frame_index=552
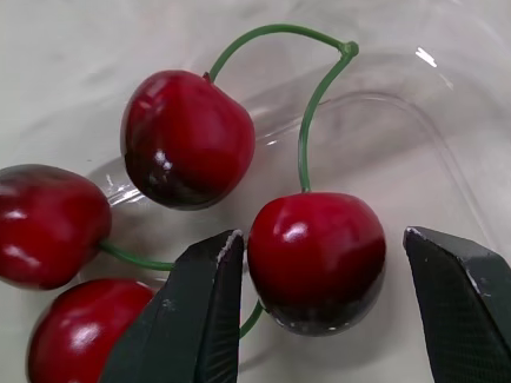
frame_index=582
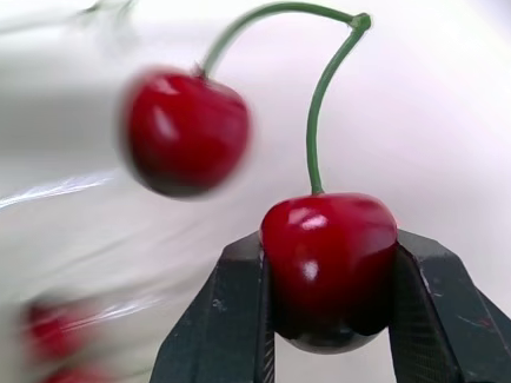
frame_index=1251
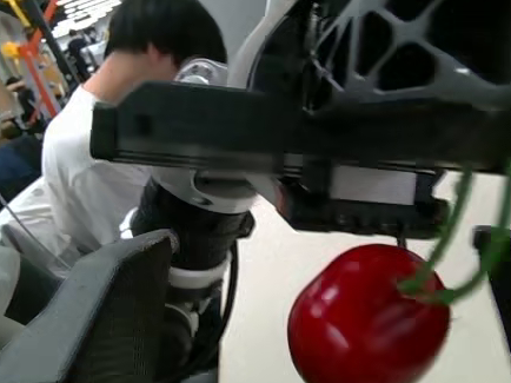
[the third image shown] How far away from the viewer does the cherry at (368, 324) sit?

7.7cm

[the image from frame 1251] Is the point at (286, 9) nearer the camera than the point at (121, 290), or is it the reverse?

the point at (121, 290)

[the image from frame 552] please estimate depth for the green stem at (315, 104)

11.9cm

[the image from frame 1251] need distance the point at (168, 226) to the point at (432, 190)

17.7cm

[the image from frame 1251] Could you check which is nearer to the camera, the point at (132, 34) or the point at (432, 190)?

the point at (432, 190)

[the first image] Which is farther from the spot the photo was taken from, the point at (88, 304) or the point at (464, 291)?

the point at (88, 304)

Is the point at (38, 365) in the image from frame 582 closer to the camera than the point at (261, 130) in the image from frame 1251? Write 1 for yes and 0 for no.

0

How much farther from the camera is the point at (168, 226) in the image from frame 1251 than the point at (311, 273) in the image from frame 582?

17.7cm

